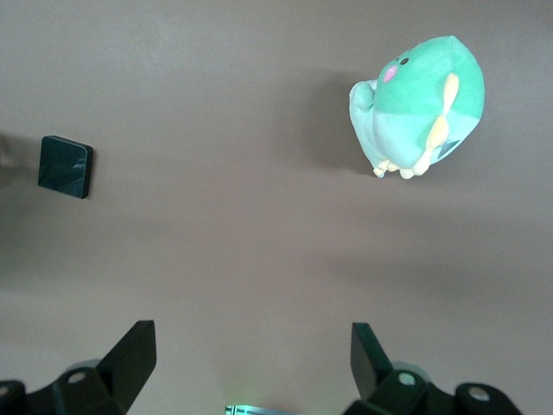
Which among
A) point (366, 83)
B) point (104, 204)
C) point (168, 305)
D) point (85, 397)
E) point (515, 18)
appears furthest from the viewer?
point (168, 305)

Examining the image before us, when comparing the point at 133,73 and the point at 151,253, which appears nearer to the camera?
the point at 133,73

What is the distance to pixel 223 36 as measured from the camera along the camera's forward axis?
0.462 m

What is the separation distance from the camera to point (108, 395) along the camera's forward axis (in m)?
0.108

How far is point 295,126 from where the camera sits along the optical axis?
48.9 centimetres

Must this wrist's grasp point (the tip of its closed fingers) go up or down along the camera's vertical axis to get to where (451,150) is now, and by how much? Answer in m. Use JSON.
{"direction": "up", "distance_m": 0.117}

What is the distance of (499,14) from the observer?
43.6 cm

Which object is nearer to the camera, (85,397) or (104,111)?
(85,397)

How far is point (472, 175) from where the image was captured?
492 mm

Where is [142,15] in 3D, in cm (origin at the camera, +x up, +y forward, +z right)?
(27.0, 46.1, -19.0)

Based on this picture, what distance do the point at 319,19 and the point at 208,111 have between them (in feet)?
0.650

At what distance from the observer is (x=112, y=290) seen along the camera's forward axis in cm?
57.8

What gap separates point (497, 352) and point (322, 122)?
0.487 meters

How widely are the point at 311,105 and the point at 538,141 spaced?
0.329 metres

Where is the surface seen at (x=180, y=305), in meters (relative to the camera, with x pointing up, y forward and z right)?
(-0.168, 0.578, -0.171)

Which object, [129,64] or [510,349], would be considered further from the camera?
[510,349]

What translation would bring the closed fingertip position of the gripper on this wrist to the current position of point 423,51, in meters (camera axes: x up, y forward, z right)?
(0.209, 0.150, 0.148)

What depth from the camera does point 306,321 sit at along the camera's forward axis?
57.1 centimetres

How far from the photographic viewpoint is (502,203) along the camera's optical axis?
19.66 inches

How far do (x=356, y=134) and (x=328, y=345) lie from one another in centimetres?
36.2

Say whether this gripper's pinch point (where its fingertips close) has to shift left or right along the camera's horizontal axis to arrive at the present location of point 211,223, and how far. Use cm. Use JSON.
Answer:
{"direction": "left", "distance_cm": 9.7}

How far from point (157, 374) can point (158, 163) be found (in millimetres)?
396

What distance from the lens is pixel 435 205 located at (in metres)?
0.507

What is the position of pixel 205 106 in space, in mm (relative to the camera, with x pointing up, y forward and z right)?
(149, 489, -108)

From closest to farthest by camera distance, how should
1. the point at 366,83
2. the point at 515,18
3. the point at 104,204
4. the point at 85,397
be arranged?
1. the point at 85,397
2. the point at 366,83
3. the point at 515,18
4. the point at 104,204

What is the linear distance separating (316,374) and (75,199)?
1.674 ft

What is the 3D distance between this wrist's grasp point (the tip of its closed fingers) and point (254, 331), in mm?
448
